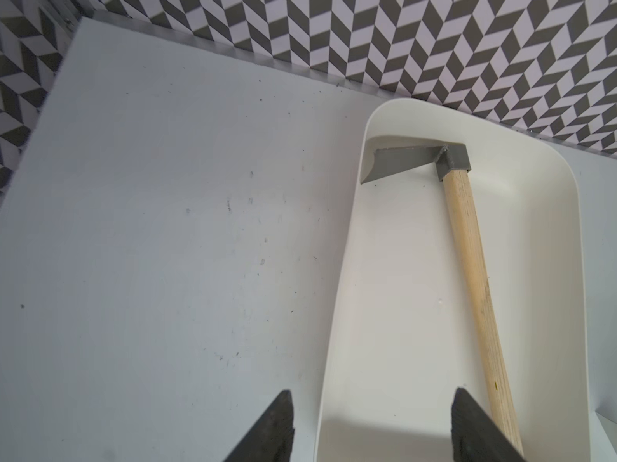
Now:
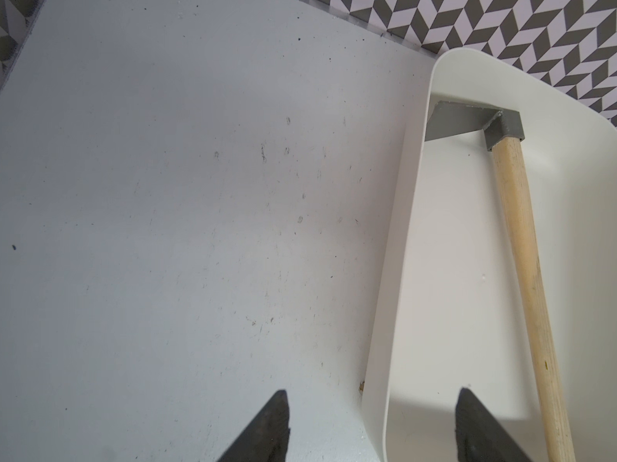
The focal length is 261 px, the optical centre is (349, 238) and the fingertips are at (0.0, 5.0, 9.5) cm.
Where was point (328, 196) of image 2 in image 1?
[288, 238]
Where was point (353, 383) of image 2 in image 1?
[312, 408]
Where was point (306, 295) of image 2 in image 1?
[268, 329]
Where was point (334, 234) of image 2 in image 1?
[294, 272]
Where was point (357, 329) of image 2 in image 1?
[315, 358]
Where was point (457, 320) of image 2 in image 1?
[410, 345]
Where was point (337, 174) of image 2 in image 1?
[296, 217]
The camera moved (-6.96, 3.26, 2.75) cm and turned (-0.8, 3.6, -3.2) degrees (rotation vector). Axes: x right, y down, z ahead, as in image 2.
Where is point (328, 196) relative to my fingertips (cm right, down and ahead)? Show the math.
Match in image 1: (288, 238)
Lens distortion: small
Without the rotation = (288, 238) rotated by (0.8, -3.6, 3.2) degrees = (271, 230)
Shift in x = 271 − 328 = -57 px
Pixels from centre = 271 − 349 = -78 px
Depth = (focal length × move right − pixels from centre × move ahead) ÷ shift = (261 × (-6.96) − (-78) × 2.75) ÷ (-57) = (-1816.56 − (-214.5)) ÷ (-57) = -1602.06 ÷ (-57) = 28.1 cm
Right of the camera ≈ -2.2 cm
Down from the camera ≈ -4.3 cm
Offset = (right, down, depth) − fingertips = (-2.2, -4.3, 28.1) − (0.0, 5.0, 9.5) = (-2.2, -9.3, 18.6) cm
Between the fingers? no
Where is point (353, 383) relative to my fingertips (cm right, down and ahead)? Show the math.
Match in image 1: (312, 408)
Lens distortion: small
Without the rotation = (312, 408) rotated by (0.8, -3.6, 3.2) degrees = (286, 402)
Shift in x = 286 − 353 = -67 px
Pixels from centre = 286 − 349 = -63 px
Depth = (focal length × move right − pixels from centre × move ahead) ÷ shift = (261 × (-6.96) − (-63) × 2.75) ÷ (-67) = (-1816.56 − (-173.25)) ÷ (-67) = -1643.31 ÷ (-67) = 24.5 cm
Right of the camera ≈ 0.4 cm
Down from the camera ≈ 12.6 cm
Offset = (right, down, depth) − fingertips = (0.4, 12.6, 24.5) − (0.0, 5.0, 9.5) = (0.4, 7.6, 15.0) cm
Between the fingers? no
